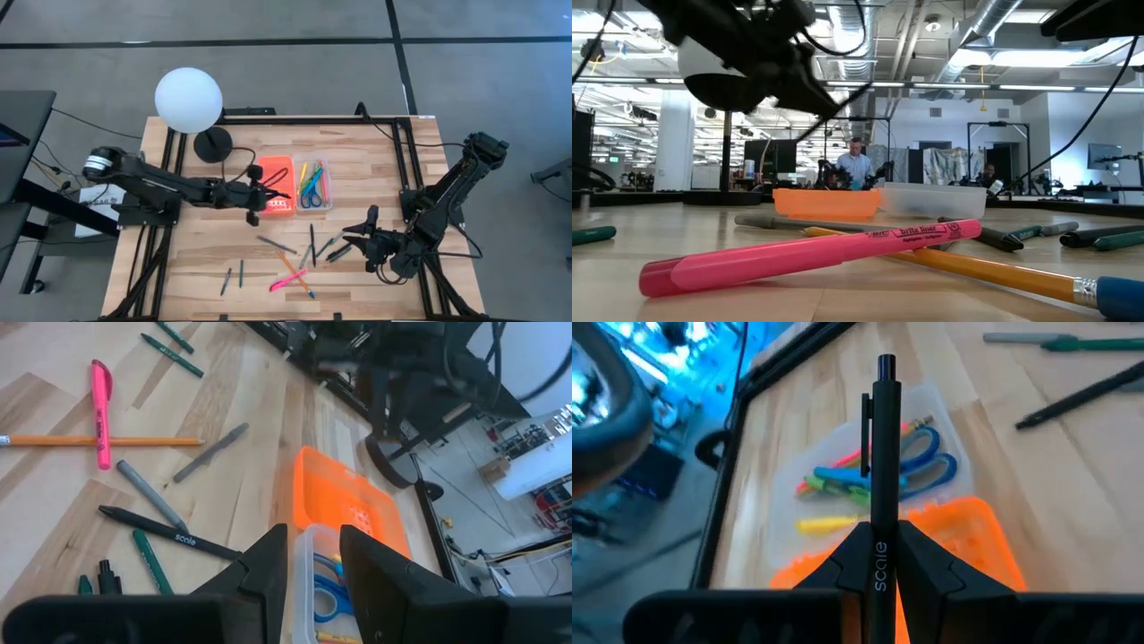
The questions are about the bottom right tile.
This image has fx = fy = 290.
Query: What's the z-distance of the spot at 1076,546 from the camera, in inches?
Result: Looks like 7 inches.
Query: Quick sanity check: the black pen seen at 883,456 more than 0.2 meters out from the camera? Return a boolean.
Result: false
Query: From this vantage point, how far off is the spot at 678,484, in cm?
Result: About 308 centimeters from the camera.
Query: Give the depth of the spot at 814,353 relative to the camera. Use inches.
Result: It's 22 inches away.
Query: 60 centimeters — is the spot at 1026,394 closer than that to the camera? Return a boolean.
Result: true
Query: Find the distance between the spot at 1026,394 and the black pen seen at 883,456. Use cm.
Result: Roughly 23 centimeters.
